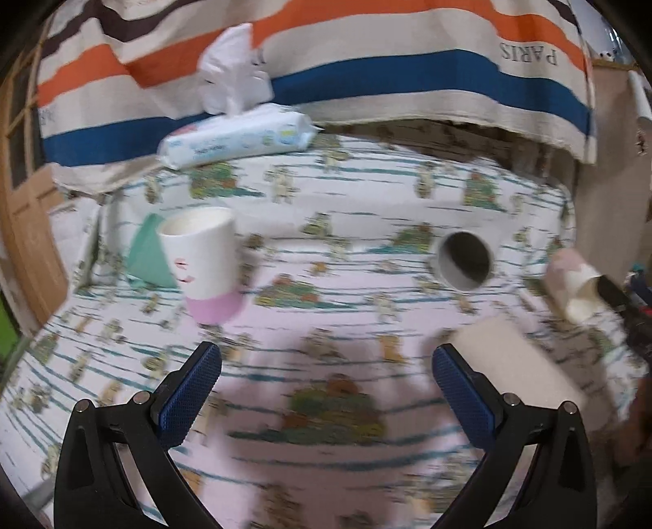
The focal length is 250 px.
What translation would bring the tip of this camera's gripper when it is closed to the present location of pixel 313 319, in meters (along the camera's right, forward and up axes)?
(-0.010, 0.123, -0.014)

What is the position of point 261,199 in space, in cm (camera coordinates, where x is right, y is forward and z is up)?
(-8.3, 31.4, 9.5)

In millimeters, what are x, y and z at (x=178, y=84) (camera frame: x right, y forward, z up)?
(-230, 259, 296)

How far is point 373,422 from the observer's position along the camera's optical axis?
155mm

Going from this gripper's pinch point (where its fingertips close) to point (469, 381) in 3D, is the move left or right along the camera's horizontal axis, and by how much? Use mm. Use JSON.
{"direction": "right", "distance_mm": 53}

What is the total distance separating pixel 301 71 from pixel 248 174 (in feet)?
0.609

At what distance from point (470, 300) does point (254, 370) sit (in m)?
0.260

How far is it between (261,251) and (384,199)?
0.635ft

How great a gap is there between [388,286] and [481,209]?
0.695ft

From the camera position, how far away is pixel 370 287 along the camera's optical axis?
30.2 centimetres

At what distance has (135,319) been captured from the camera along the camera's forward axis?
0.240m

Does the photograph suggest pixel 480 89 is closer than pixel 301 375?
No

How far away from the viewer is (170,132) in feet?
0.995

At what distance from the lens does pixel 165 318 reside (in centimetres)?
24.6

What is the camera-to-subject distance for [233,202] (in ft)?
1.035

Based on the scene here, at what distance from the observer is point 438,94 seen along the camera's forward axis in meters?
0.251

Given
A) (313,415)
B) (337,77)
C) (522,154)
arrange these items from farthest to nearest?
(522,154), (337,77), (313,415)

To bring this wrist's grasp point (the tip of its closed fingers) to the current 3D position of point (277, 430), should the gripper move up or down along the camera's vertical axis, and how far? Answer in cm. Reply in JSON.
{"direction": "down", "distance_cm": 7.7}

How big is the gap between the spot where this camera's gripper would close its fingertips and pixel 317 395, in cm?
7.6

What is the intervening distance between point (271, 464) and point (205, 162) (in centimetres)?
33.8

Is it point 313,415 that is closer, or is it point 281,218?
point 313,415

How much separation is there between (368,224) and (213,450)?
31.3 cm

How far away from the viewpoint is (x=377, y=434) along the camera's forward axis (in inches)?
5.74

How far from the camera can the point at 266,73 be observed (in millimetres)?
287

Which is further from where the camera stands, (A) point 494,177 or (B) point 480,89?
(A) point 494,177

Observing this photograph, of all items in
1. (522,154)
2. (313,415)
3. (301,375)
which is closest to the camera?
(313,415)

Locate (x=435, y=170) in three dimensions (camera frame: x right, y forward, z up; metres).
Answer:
(0.157, 0.310, 0.144)
